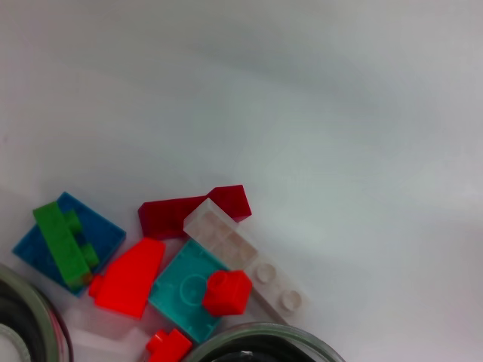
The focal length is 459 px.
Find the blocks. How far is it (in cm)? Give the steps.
Pixel: (188, 264)
Edges: (172, 321), (221, 261)
Size in pixels = sqrt((221 - 172)^2 + (321 - 261)^2) = 77 px
Physical size ≈ 3.1 cm
Depth = focal length * physical size / size in pixels = 459 * 3.1 / 77 = 18.5 cm
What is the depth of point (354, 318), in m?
0.212
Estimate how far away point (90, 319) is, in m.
0.188
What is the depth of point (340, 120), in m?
0.248
